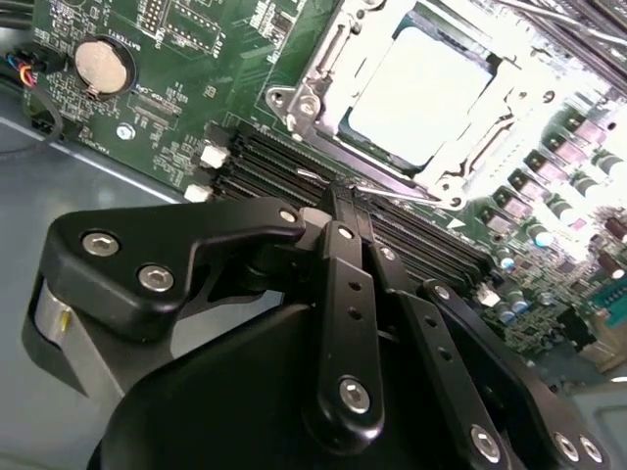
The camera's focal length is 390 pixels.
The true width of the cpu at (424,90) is 42 millimeters.
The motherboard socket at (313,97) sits 154 millimeters from the camera.
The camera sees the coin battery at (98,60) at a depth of 150 millimeters.
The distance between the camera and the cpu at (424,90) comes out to 148 millimeters.
